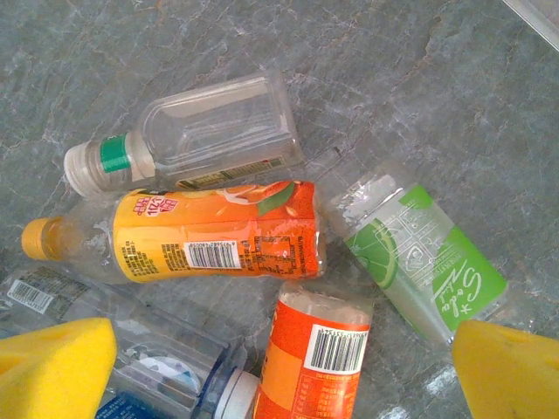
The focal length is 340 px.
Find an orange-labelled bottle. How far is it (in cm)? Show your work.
Position in the image: (319, 358)
Opposite edges: (267, 346), (361, 366)
Size in the image = √((361 − 267)² + (366 − 346)²) = 96 px
Physical size ≈ 5.3 cm
Distance from the camera = focal length × physical size ÷ size in the image = 340 × 5.3 ÷ 96 = 18.8 cm
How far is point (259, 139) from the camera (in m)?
0.211
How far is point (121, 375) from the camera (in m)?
0.211
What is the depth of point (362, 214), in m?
0.195
